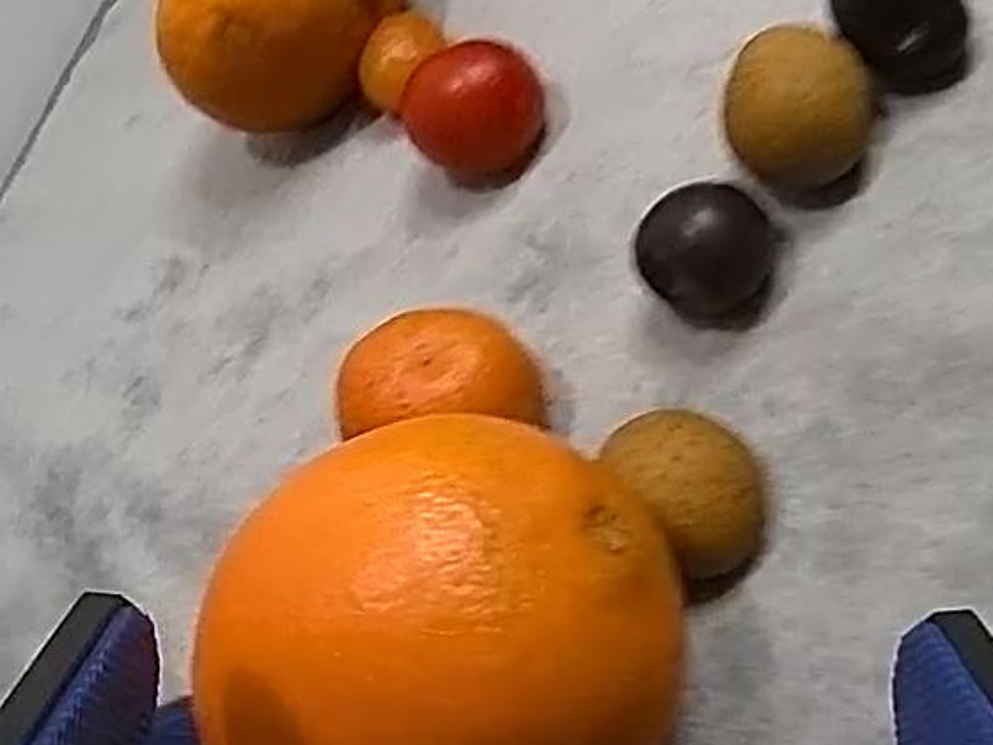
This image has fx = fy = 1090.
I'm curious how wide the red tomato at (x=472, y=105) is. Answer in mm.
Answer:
about 31 mm
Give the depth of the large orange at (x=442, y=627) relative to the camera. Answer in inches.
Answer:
about 4.8 in
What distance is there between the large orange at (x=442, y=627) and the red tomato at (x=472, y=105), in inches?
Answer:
about 5.2 in
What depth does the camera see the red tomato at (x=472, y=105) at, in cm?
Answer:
about 22.7 cm
